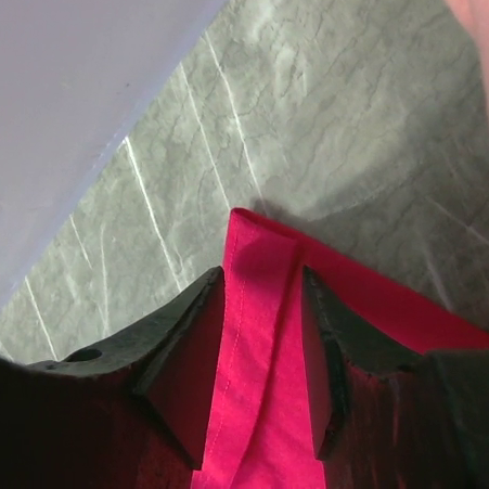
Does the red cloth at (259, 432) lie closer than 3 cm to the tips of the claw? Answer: No
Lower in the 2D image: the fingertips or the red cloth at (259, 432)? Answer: The red cloth at (259, 432)
